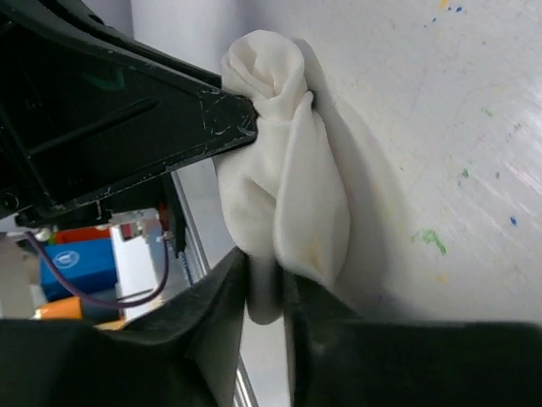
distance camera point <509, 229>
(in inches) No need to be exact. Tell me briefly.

Point <509, 229> has a depth from the camera of 3 inches.

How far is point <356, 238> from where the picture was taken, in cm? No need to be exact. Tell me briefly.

In this image, the depth of point <356, 238> is roughly 11 centimetres.

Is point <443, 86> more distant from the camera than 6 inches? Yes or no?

No

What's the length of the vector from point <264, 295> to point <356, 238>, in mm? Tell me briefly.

As the crow flies, point <264, 295> to point <356, 238> is 41 millimetres.

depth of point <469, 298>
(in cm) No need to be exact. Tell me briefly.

From where the picture was taken, point <469, 298> is about 8 centimetres away.

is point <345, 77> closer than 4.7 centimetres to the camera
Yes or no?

No

